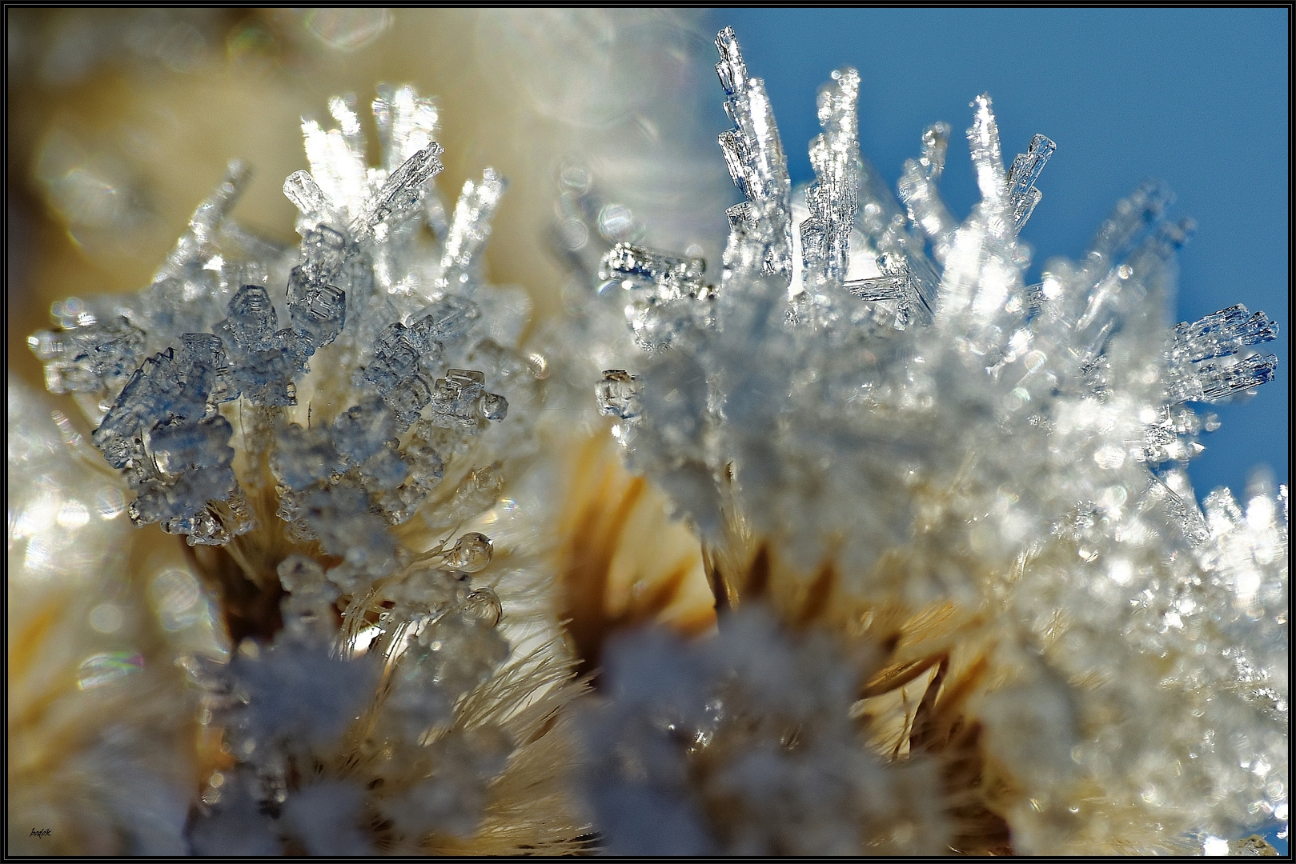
the transparent ice shard near (755, 170) camera distance: 26 mm
camera depth of the frost-covered plant near (347, 502): 23 mm
